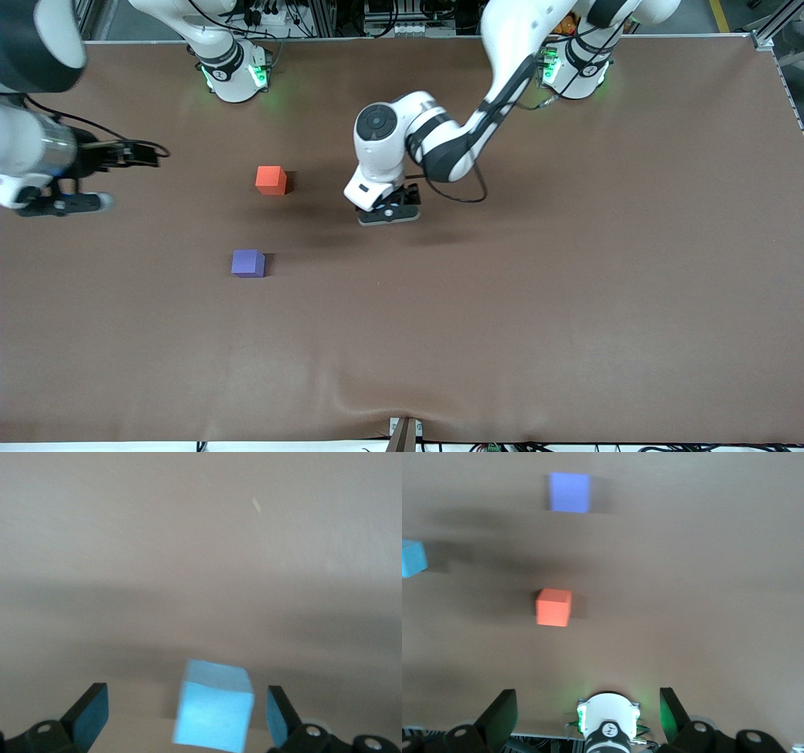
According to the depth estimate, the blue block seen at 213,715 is 198 millimeters from the camera.
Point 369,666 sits 277 millimeters from the camera.
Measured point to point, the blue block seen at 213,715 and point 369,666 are 184 millimeters apart.
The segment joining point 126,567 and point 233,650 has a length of 138 millimeters.
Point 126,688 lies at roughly 287 millimeters from the camera.
